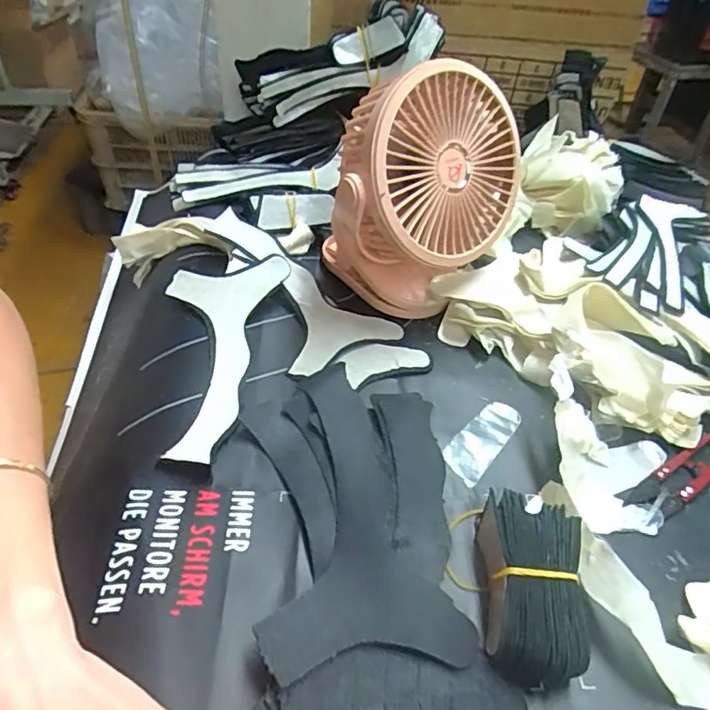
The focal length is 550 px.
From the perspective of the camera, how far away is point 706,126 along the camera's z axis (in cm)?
176.3

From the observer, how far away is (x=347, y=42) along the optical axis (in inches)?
20.99

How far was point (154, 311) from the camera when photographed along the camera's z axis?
509 millimetres

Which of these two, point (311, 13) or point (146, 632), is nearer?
point (146, 632)

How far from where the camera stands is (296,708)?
225 mm

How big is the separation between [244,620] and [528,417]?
210 mm

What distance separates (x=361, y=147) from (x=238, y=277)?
0.447 ft

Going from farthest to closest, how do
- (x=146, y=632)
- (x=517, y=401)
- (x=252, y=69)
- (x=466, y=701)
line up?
(x=252, y=69) > (x=517, y=401) > (x=146, y=632) > (x=466, y=701)

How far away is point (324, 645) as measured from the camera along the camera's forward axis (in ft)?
0.783

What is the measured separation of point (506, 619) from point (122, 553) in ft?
0.625

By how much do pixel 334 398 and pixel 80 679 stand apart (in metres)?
0.194

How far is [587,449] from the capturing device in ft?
1.072

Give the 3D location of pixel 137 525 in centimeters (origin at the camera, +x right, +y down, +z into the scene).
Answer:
(-11.5, 9.0, 29.0)

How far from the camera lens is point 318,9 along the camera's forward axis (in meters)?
0.588

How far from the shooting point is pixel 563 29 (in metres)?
0.603

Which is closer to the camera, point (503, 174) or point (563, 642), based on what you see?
point (563, 642)

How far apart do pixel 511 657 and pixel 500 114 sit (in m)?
0.325

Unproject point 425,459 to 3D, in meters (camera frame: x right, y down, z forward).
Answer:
(0.043, 0.063, 0.328)

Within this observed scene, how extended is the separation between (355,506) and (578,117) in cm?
48.5

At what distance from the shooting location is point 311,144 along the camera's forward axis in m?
0.567

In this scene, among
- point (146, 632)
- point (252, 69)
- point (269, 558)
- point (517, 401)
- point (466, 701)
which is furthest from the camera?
point (252, 69)

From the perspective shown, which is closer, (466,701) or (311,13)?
(466,701)

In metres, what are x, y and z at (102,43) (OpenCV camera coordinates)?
(-0.608, -0.750, 1.314)
